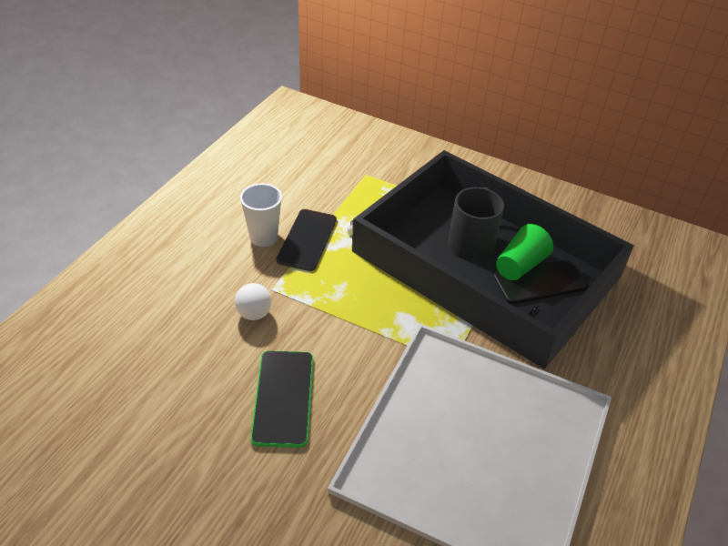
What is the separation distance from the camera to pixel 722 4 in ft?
3.96

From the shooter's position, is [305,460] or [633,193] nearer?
[305,460]

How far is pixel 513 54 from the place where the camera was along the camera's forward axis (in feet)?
4.71

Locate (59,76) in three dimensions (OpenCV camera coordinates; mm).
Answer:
(-1141, -735, 2782)

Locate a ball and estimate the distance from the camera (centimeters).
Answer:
(253, 301), 112.0 centimeters

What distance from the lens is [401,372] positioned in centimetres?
109.5

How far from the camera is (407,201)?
132.7 cm

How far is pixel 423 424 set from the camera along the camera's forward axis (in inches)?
40.71

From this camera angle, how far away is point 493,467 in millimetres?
992

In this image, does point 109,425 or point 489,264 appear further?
point 489,264

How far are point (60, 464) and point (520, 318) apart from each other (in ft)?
2.18

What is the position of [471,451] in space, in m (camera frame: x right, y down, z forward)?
(0.146, 0.243, 1.007)

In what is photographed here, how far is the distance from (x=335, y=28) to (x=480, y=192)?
57.2cm

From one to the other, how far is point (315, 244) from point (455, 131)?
0.51m

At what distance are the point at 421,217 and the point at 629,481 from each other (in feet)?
1.88

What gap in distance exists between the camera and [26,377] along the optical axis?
3.492ft

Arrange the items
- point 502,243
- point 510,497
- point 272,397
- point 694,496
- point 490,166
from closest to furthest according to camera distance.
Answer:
point 510,497
point 272,397
point 502,243
point 490,166
point 694,496

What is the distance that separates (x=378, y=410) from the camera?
1.05 metres
